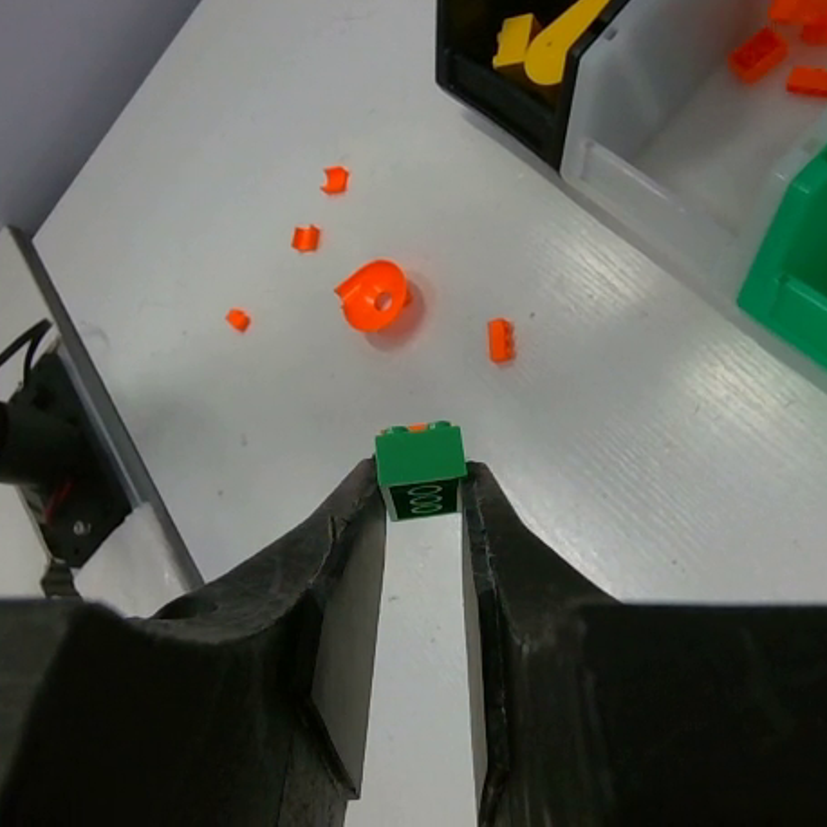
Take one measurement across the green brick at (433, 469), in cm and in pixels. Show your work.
True size ≈ 1.6 cm
Edges: (377, 475), (465, 466)
Apparent size = √((465 − 377)² + (475 − 466)²) = 88 px
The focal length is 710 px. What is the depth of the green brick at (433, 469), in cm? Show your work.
Distance from the camera = focal length × true size ÷ apparent size = 710 × 1.6 ÷ 88 = 12.9 cm
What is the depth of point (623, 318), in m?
0.38
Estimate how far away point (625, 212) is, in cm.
35.5
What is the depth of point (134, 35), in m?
0.69
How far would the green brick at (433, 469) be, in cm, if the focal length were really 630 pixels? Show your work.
Distance from the camera = focal length × true size ÷ apparent size = 630 × 1.6 ÷ 88 = 11.5 cm
